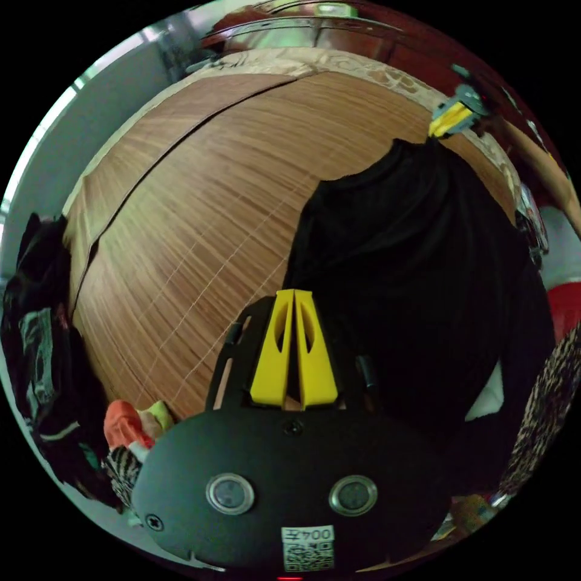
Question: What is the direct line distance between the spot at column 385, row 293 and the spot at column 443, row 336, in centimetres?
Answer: 12.0 cm

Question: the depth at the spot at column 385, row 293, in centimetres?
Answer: 19.6 cm

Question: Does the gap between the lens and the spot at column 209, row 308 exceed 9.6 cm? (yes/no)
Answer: Yes

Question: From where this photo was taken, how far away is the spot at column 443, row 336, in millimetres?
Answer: 185 mm

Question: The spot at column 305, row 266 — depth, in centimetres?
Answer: 20.6 cm

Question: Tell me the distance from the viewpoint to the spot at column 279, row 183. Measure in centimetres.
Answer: 22.8 cm

